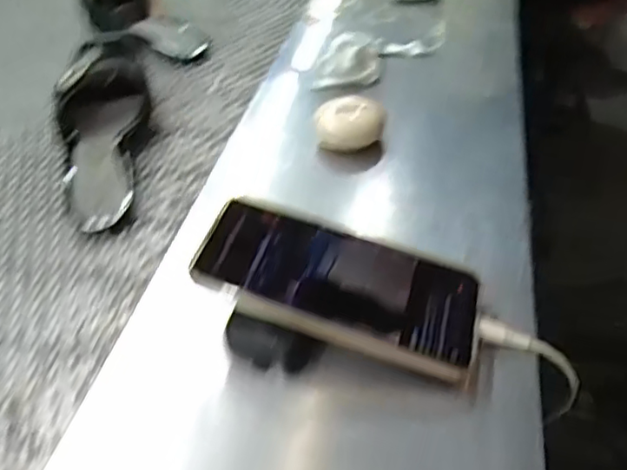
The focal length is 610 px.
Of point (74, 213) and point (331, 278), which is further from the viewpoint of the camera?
point (74, 213)

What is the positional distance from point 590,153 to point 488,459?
6.178 feet

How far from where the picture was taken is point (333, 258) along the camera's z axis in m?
0.356

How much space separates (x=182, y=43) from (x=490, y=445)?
0.550m

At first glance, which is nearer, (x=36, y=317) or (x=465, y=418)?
(x=465, y=418)

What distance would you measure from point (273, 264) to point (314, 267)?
0.078 ft

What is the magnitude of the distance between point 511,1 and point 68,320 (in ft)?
1.959

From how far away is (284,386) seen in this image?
34.1 centimetres

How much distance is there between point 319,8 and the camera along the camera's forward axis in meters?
0.738

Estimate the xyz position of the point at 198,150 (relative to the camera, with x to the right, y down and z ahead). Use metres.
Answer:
(-0.107, -0.078, 0.566)

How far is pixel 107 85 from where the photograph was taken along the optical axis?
55.0 centimetres

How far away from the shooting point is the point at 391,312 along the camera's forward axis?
344mm

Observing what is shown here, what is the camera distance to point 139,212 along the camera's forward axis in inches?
19.63

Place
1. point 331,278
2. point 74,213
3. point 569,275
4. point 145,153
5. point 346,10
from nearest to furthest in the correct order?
point 331,278 < point 74,213 < point 145,153 < point 346,10 < point 569,275

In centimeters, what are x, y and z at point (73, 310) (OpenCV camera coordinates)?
(-16.6, 5.3, 42.4)

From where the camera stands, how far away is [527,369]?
0.343 m

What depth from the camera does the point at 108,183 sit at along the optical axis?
49.6 cm

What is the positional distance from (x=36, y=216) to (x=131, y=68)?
6.60 inches

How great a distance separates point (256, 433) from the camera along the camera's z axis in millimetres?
329

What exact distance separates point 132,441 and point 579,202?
6.248 ft

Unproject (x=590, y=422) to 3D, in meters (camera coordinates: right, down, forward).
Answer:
(0.371, 0.251, 0.817)

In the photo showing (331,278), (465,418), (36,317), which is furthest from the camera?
(36,317)

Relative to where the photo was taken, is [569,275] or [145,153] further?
[569,275]
